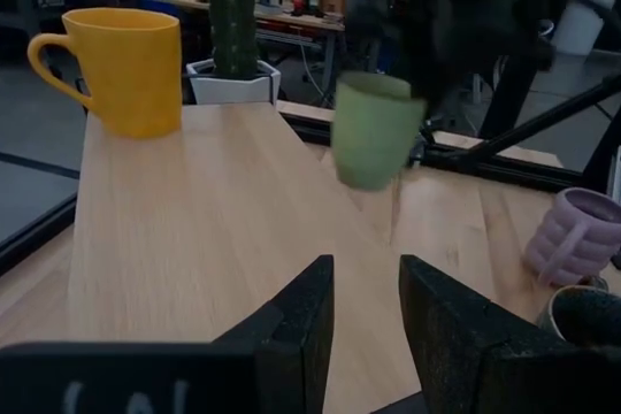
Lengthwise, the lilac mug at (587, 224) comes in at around 12.6 cm.
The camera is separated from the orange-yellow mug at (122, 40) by 29.5 cm.
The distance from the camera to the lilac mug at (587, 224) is 41.0 cm.
